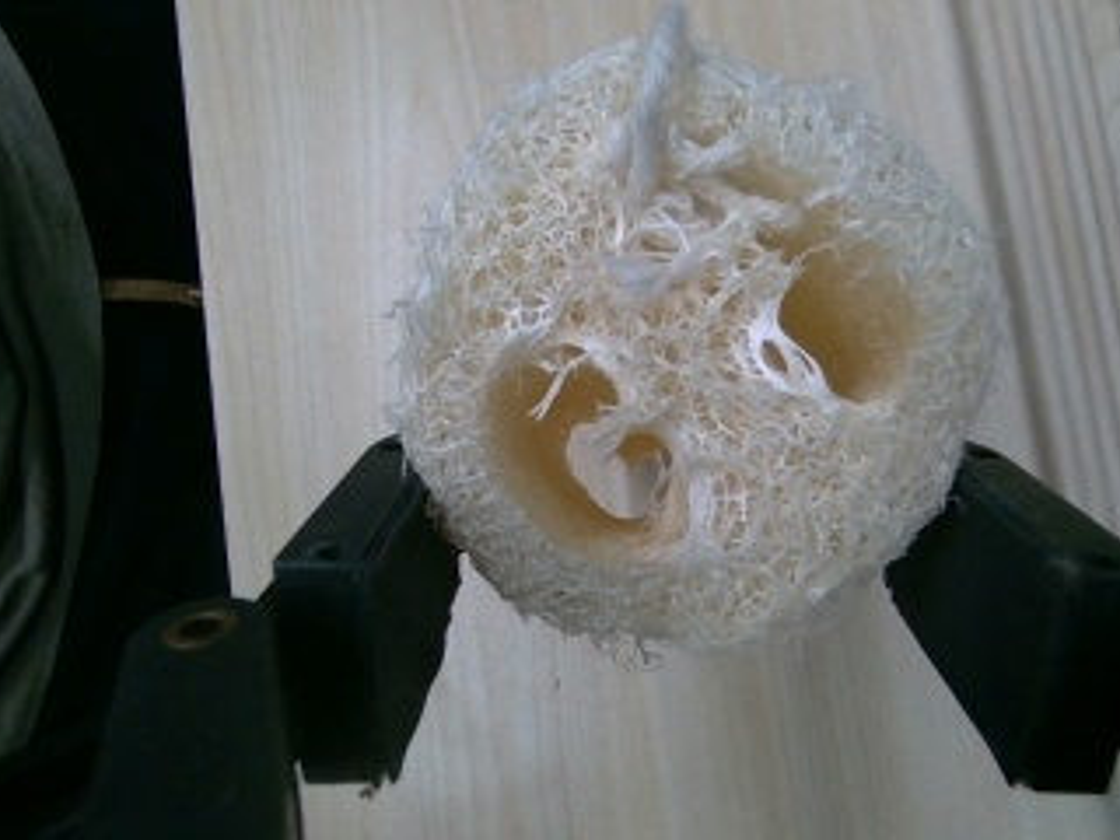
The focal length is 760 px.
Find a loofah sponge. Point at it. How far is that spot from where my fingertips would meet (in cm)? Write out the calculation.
Where the fingertips would meet: at (660, 464), depth ~ 11.2 cm
Loofah sponge: at (701, 341), depth ~ 7.3 cm
Forward = object depth - fingertip depth = 7.3 - 11.2 = -3.9 cm
Right of the fingertips ~ 0.1 cm
Down from the fingertips ~ -1.4 cm
Total distance = sqrt(forward**2 + right**2 + down**2) = sqrt((-3.9)**2 + 0.1**2 + (-1.4)**2) = 4.1 cm
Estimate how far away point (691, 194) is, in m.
0.073
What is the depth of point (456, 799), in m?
0.190
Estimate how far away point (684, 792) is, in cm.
18.3
